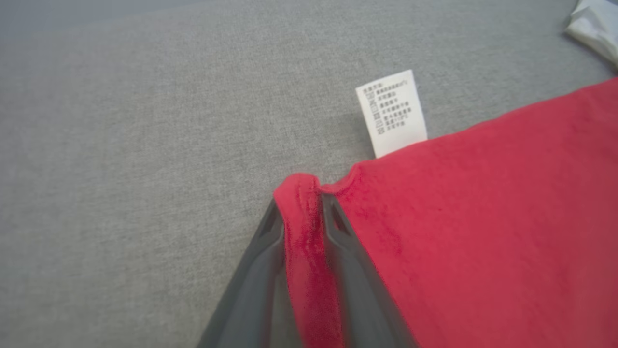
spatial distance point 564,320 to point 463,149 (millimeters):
73
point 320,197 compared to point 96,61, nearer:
point 320,197
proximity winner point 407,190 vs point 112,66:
point 407,190
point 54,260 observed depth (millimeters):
92
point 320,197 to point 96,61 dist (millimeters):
175
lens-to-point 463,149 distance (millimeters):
108
